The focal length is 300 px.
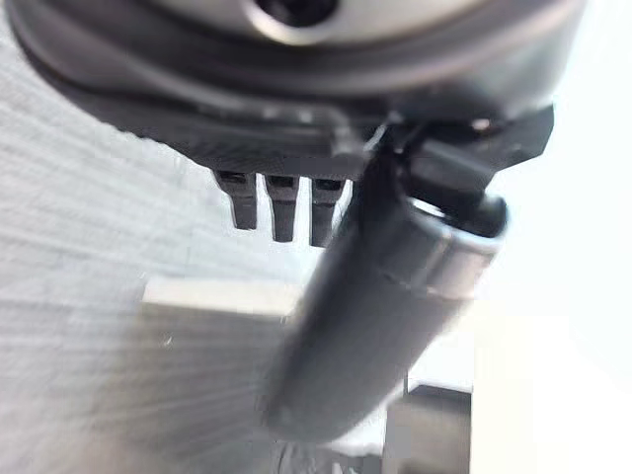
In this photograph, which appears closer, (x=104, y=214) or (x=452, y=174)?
(x=452, y=174)

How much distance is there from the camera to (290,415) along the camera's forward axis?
0.084m

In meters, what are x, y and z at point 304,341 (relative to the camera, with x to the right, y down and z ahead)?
(-0.006, 0.023, 0.073)

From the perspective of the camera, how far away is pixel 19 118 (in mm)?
577

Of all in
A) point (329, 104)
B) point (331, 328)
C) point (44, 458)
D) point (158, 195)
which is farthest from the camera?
point (158, 195)

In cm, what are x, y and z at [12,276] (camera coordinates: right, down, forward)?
(-59.9, 5.5, 55.6)

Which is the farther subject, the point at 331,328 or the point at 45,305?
the point at 45,305

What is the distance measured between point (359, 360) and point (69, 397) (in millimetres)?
834

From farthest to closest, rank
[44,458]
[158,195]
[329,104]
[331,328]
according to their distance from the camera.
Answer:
[158,195], [44,458], [331,328], [329,104]

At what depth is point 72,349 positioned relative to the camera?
0.632 metres

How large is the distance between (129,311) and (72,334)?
4.74 inches

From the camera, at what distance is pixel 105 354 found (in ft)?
2.247

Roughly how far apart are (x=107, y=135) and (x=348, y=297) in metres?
0.891

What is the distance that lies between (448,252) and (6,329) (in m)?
0.806

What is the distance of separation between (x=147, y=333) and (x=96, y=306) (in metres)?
0.143

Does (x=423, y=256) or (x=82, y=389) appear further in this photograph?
(x=82, y=389)

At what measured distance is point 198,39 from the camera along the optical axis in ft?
0.125

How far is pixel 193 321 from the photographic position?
2.943ft

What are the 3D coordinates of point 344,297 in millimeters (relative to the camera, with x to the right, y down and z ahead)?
(3, 11, 63)

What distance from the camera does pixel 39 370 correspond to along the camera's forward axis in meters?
0.582

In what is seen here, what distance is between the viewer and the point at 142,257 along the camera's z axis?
2.538ft

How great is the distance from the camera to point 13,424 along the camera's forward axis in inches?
21.19
